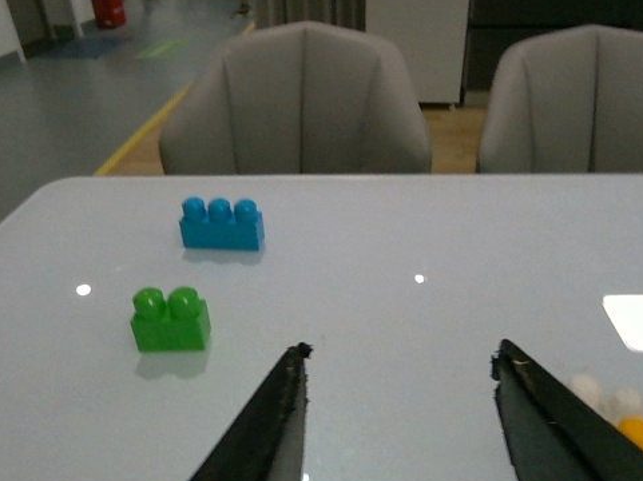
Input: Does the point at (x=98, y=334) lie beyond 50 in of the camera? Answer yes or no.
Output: no
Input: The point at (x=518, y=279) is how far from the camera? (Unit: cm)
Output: approximately 59.5 cm
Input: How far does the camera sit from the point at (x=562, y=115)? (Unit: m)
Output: approximately 0.947 m
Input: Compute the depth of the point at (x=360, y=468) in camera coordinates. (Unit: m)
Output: approximately 0.402 m
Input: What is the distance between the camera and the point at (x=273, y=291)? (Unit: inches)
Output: approximately 23.2 in
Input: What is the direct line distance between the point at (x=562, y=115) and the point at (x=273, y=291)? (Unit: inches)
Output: approximately 26.3 in
